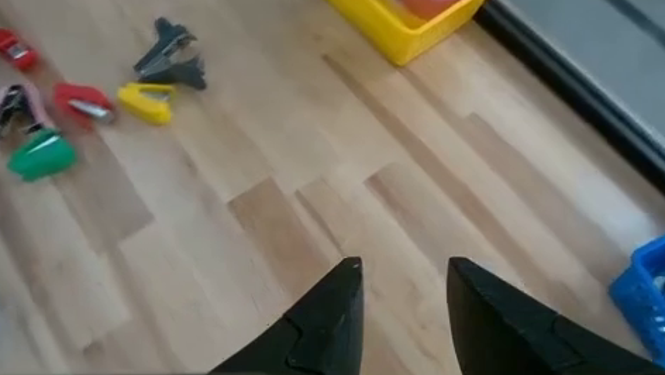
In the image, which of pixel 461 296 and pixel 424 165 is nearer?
pixel 461 296

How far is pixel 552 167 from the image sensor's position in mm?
348

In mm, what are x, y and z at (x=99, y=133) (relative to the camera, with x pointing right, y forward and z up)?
(-175, 356, 41)

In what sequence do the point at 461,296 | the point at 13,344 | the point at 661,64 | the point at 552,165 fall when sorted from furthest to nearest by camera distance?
the point at 661,64 → the point at 552,165 → the point at 13,344 → the point at 461,296

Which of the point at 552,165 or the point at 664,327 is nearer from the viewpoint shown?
the point at 664,327

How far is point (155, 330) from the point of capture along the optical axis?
0.295m

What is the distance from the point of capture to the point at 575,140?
35.9 centimetres

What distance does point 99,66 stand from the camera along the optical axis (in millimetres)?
381

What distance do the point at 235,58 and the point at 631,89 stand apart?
5.103ft

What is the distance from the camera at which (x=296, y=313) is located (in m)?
0.076

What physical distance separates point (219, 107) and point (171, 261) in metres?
0.126

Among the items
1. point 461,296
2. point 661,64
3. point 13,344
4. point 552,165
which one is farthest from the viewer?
point 661,64

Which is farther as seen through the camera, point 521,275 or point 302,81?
point 302,81

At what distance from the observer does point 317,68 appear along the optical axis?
1.263 ft

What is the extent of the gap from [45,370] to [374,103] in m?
0.288

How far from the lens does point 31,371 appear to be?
0.285 metres

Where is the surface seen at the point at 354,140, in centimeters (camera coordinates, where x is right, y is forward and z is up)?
(1.8, 35.6, 3.7)

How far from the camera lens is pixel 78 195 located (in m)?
0.334

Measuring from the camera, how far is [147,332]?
11.60 inches

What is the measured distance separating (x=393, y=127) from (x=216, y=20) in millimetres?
183

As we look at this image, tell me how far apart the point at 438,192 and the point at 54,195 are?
276 millimetres

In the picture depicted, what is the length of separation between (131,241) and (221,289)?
2.84 inches

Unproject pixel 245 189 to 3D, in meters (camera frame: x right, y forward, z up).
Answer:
(-0.062, 0.338, -0.002)
